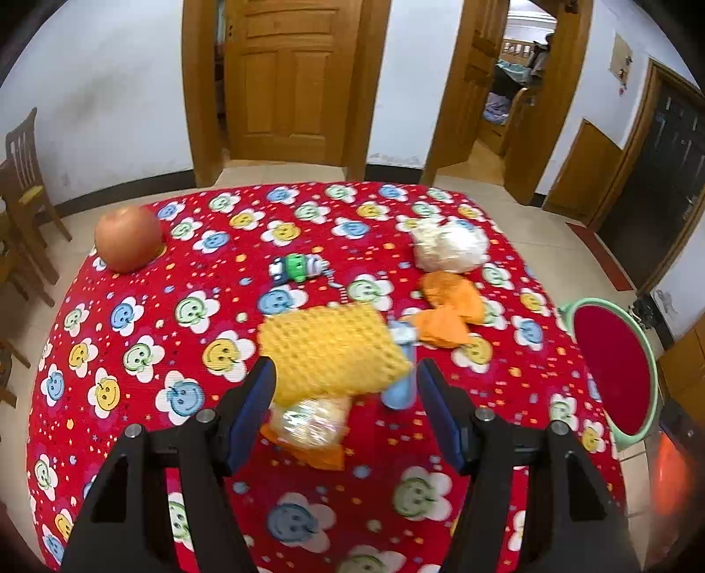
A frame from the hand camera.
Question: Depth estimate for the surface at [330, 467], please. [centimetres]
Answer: Its depth is about 12.3cm.

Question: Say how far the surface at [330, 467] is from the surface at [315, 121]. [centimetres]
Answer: It's about 166.4cm.

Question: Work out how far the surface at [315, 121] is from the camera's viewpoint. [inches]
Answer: 53.5in or so.

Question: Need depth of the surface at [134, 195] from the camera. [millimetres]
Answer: Its depth is about 1236mm.

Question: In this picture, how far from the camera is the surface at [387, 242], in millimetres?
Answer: Looks like 272mm.

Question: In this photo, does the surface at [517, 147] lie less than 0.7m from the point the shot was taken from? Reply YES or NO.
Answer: NO.

